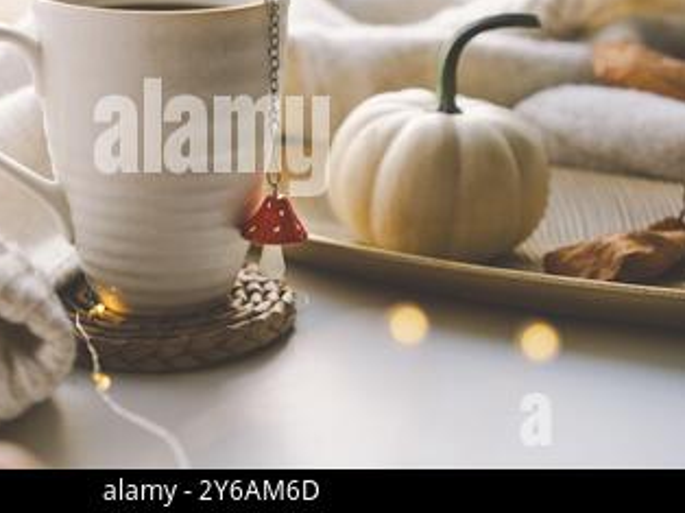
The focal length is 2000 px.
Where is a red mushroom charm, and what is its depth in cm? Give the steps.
Position in the image: (273, 232)
Edges: (271, 276), (275, 184)
Apparent size = sqrt((275 - 271)^2 + (276 - 184)^2) = 92 px
Actual size ≈ 3.3 cm
Distance = focal length * actual size / apparent size = 2000 * 3.3 / 92 = 71.7 cm
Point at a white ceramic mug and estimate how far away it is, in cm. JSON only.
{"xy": [110, 60], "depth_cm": 67.0}
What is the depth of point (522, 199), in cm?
76.9
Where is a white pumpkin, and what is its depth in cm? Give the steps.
Position in the image: (439, 169)
Edges: (328, 182), (544, 156)
Apparent size = sqrt((544 - 328)^2 + (182 - 156)^2) = 218 px
Actual size ≈ 8.3 cm
Distance = focal length * actual size / apparent size = 2000 * 8.3 / 218 = 76.1 cm
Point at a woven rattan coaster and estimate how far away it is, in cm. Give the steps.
Position in the image: (186, 332)
Edges: (79, 343), (295, 315)
Apparent size = sqrt((295 - 79)^2 + (343 - 315)^2) = 218 px
Actual size ≈ 7.6 cm
Distance = focal length * actual size / apparent size = 2000 * 7.6 / 218 = 69.7 cm
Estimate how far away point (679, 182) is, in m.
0.849
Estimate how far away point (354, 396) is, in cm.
68.3
